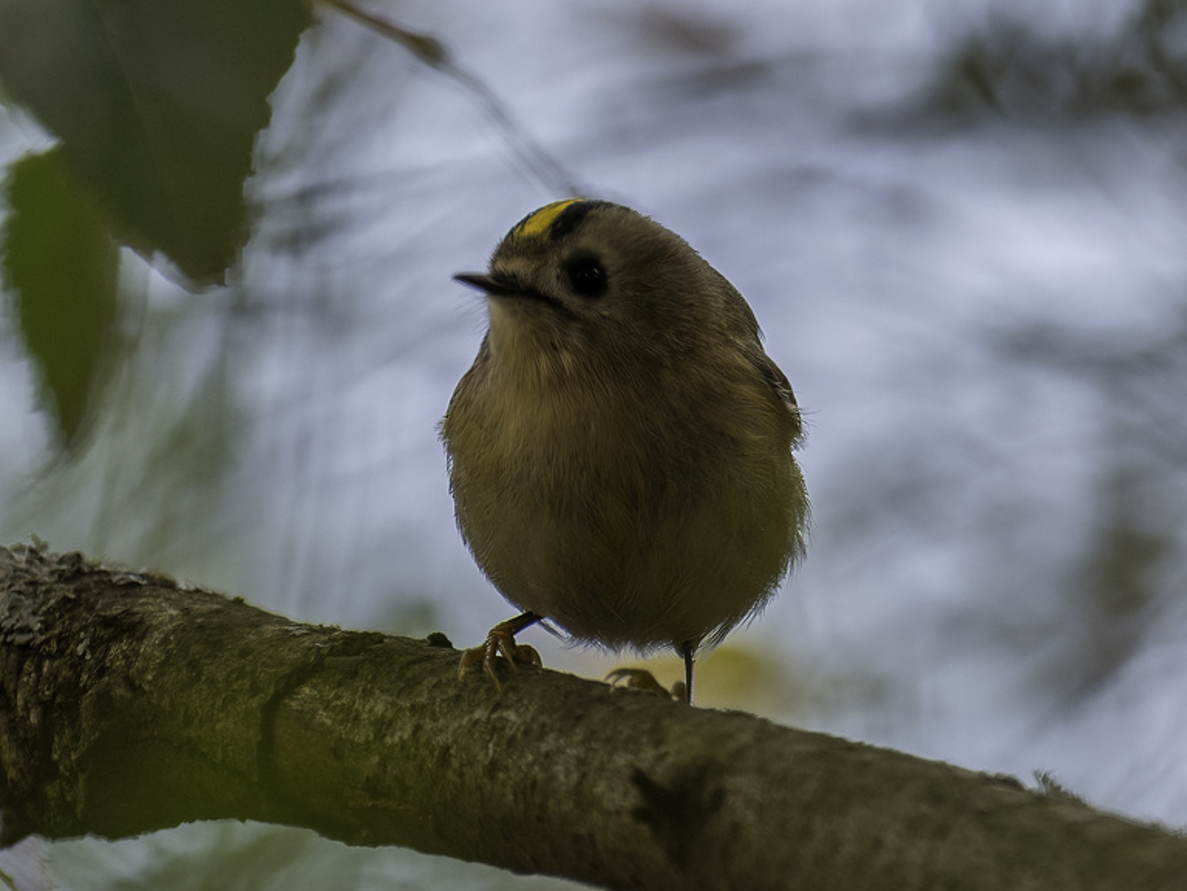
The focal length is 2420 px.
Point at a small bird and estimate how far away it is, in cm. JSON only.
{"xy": [623, 441], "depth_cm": 32.8}
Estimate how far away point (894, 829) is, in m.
0.171
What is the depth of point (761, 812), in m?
0.181
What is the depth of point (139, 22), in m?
0.156
